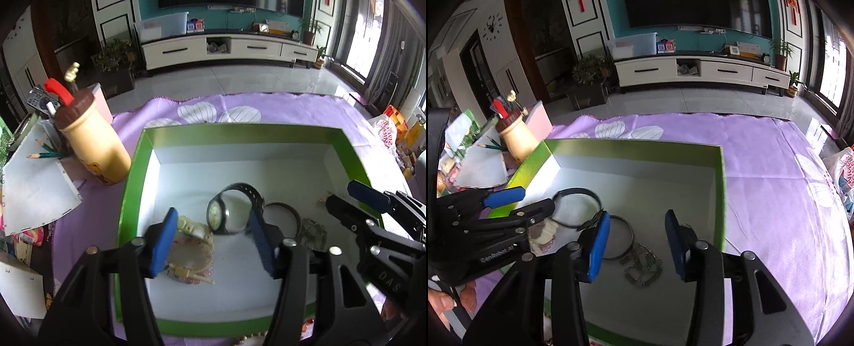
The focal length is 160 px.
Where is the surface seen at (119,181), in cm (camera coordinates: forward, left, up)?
(22.2, 14.4, -2.0)

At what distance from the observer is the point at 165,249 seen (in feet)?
0.273

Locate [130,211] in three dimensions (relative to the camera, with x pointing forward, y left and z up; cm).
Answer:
(13.6, 7.8, -4.0)

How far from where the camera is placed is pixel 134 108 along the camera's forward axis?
3.639ft

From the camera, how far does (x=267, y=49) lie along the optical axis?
134.2 cm

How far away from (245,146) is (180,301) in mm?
208

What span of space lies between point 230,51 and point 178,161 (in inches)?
63.95

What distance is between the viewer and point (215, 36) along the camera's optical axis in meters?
1.169

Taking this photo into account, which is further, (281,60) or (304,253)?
(281,60)

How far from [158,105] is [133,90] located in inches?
51.27

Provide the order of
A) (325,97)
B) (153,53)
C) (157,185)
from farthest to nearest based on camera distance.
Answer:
(153,53) > (325,97) > (157,185)

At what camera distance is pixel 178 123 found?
28.9 centimetres

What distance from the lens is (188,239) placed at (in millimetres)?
172

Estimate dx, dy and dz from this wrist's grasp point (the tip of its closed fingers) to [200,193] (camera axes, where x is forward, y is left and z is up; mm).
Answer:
(80, 17, 3)

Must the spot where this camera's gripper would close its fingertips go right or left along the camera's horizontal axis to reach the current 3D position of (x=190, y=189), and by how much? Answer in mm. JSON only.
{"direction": "left", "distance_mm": 29}

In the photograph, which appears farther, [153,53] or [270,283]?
[153,53]

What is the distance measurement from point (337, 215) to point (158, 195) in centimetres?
20.6

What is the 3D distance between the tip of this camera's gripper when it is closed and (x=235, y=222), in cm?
6.9

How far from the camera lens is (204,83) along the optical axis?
4.112 ft

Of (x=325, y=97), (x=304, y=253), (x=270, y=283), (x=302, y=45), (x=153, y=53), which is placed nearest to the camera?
(x=304, y=253)

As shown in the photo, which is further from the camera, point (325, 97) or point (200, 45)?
point (200, 45)

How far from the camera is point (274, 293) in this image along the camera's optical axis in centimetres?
13.5

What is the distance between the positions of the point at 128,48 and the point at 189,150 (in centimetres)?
166.4

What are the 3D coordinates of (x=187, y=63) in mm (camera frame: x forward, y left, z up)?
(1400, 258, 1060)

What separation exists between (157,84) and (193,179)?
1.409 meters

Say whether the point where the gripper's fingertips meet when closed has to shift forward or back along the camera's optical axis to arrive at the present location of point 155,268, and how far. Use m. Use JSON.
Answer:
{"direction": "back", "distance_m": 0.068}

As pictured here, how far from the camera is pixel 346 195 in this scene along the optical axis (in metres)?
0.176
